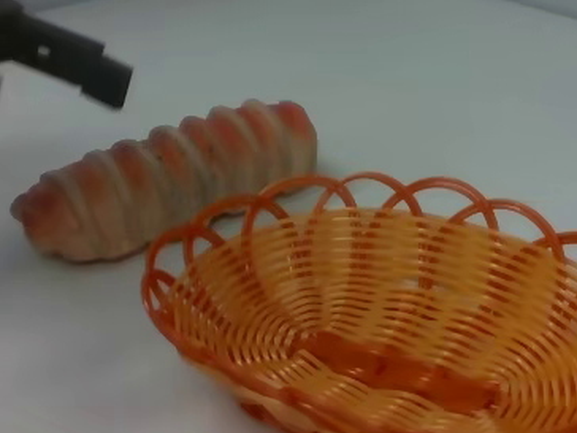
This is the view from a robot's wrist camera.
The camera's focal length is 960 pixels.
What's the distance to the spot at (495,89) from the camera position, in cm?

55.5 centimeters.

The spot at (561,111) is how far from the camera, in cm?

51.4 centimeters.

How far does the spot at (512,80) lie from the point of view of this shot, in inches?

22.2 inches.

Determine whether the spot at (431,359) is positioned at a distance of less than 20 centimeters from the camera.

No.

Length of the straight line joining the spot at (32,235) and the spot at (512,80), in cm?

29.5 centimeters.

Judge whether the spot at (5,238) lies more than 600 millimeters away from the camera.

No.

